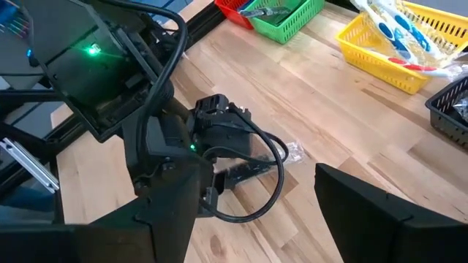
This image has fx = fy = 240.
Operator: Relative to where the hand is now, is the black bin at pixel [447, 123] left or right?
[a] right
[b] left
Robot: [a]
Operator: Suppose you drive the end effector forward by 17 inches. Would you still come up short of the black bin?
[a] Yes
[b] No
Robot: [b]
